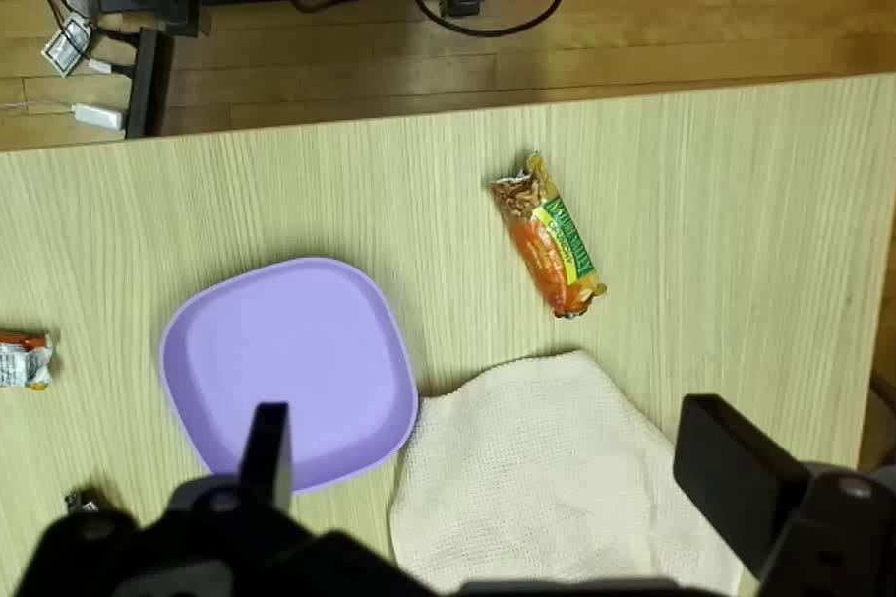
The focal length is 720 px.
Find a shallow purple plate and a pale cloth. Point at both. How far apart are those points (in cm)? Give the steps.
Shallow purple plate: at (284, 335), depth ≈ 57.0 cm
Pale cloth: at (542, 498), depth ≈ 62.4 cm
Offset in the image plane ≈ 26.0 cm
Depth offset = 62.4 - 57.0 = 5.4 cm
Straight-line distance = √(offset in the image plane² + depth offset²) = √(26.0² + 5.4²) = 26.6 cm
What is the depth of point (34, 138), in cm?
119.9
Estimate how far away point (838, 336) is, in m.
0.600
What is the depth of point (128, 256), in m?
0.544
